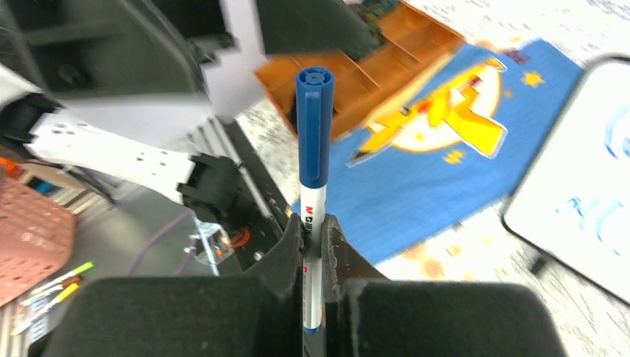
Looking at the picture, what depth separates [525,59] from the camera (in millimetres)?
514

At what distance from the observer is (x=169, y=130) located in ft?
2.40

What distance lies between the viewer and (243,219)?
0.53 metres

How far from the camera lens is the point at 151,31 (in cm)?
9.4

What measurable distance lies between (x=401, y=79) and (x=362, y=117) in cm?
9.3

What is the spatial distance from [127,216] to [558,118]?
741mm

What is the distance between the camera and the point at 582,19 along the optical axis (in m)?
0.55

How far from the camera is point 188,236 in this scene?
58.2cm

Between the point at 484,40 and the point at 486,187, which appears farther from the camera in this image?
the point at 484,40

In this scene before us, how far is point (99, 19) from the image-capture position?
0.10 meters

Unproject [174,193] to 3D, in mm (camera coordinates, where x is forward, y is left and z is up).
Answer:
(440, 197, -16)

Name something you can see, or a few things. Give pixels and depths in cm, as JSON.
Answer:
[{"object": "capped blue marker", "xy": [313, 134], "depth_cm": 10.5}]

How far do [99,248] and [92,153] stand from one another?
316 mm

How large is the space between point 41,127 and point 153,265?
281mm

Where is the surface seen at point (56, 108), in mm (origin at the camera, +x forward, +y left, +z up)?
(428, 353, 99)

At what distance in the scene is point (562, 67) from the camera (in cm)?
48.6

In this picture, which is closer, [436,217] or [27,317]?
[436,217]
